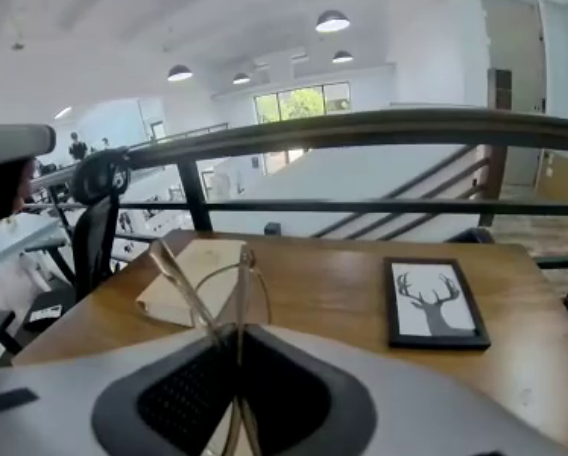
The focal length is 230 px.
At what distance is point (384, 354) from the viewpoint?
0.981 ft

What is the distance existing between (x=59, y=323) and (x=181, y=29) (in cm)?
543.6

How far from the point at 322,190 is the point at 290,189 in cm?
29.8

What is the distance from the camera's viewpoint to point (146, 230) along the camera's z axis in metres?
5.046

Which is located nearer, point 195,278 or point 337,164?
point 195,278

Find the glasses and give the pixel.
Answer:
[240, 266]

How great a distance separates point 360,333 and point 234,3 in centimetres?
513.5

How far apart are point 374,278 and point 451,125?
36.2 centimetres

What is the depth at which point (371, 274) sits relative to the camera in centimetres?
44.8

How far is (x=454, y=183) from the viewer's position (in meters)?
1.690

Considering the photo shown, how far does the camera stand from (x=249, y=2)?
3086 mm

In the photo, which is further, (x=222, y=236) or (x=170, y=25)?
(x=170, y=25)

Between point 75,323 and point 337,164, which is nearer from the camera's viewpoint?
point 75,323

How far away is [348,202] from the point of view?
23.96 inches

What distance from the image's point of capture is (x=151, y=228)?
5.168m

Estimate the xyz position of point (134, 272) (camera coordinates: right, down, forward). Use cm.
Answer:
(-38.6, 12.5, 52.0)

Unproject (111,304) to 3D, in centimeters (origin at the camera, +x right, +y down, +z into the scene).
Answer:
(-37.5, 18.0, 41.5)

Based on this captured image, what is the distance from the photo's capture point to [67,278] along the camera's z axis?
0.849 meters
